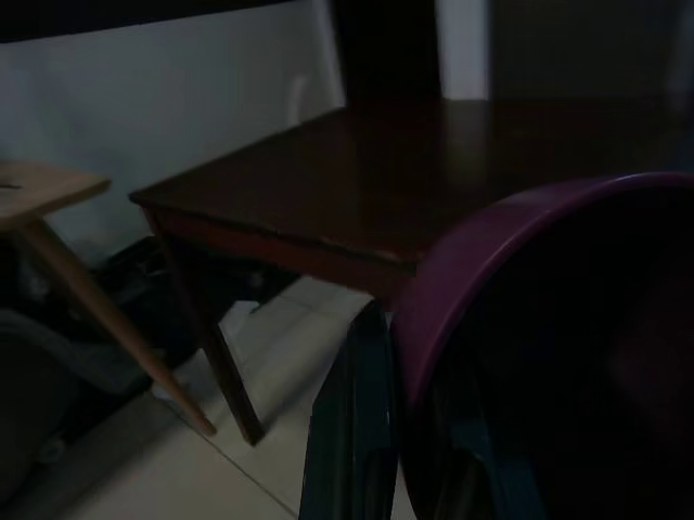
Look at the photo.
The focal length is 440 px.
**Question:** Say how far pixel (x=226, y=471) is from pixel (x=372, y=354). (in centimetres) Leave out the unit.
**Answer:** 105.8

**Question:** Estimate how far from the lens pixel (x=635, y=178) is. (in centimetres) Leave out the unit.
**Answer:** 7.3

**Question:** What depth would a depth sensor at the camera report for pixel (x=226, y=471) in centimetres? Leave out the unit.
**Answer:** 98.8

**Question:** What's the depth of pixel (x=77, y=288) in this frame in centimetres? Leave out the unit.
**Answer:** 91.0

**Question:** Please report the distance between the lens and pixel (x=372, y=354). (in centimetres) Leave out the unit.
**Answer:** 7.7

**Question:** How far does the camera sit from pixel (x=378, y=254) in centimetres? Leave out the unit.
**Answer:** 40.2

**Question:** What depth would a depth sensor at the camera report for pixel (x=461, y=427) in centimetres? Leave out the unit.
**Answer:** 6.6

